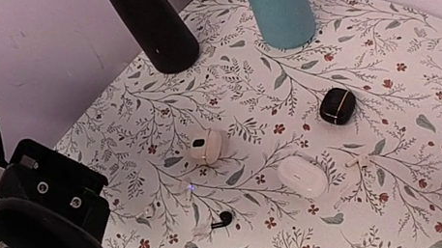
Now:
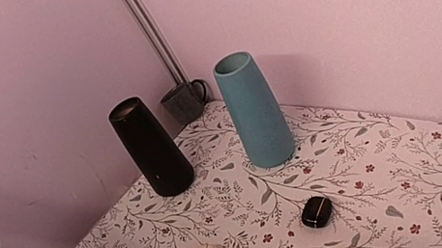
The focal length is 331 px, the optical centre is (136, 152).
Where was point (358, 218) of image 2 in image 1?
[384, 122]
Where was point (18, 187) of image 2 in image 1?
[6, 68]
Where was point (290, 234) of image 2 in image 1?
[305, 127]
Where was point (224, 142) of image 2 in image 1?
[235, 17]
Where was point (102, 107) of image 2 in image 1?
out of view
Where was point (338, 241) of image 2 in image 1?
[360, 145]
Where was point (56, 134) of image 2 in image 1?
[46, 8]
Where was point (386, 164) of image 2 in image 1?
[420, 66]
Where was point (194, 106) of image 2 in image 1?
out of view
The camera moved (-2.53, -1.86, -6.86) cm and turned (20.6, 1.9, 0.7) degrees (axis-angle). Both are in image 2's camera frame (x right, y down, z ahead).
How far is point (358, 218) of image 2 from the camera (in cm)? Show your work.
In image 1: (384, 122)
Lens distortion: too large to triangulate
Depth by eye: about 40.9 cm
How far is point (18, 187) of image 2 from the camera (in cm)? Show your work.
In image 1: (6, 68)
Lens distortion: too large to triangulate
Depth by eye: about 72.6 cm
